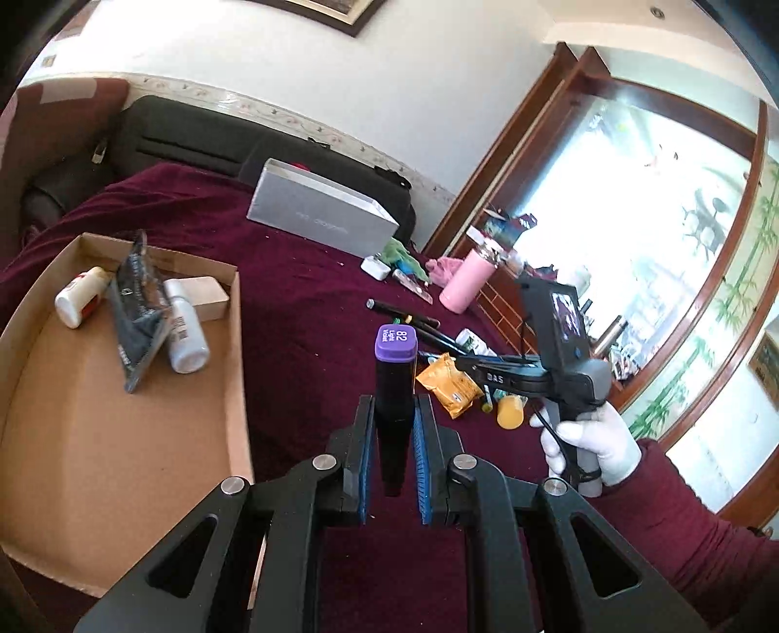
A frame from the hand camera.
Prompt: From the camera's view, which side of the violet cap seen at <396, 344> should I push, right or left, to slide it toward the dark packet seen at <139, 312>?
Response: right

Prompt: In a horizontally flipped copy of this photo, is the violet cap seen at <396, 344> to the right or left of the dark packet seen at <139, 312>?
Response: left

